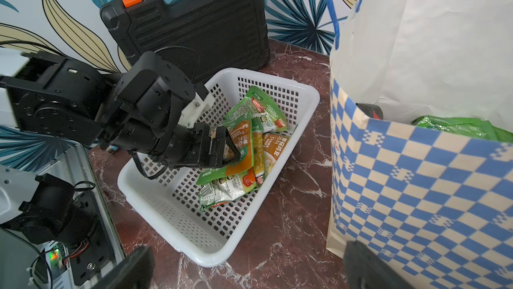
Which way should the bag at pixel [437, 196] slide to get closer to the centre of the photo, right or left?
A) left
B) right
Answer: A
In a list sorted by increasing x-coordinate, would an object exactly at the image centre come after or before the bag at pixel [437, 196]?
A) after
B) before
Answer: B
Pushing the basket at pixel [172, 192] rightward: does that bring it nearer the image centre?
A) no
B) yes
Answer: B
